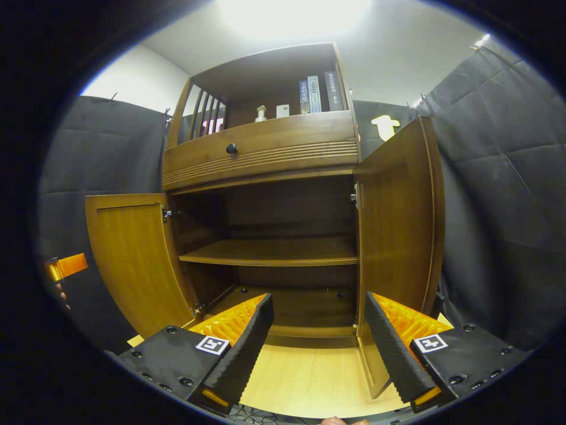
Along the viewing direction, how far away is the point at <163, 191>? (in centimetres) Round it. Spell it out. Fifty centimetres
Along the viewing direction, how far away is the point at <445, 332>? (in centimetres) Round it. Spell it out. Five centimetres
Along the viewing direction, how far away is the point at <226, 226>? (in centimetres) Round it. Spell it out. Eighty-five centimetres
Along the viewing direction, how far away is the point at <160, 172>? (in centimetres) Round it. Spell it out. Eighty-three centimetres
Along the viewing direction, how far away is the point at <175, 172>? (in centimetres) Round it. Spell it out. Forty-eight centimetres
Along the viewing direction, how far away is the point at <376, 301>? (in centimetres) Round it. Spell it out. Eleven centimetres
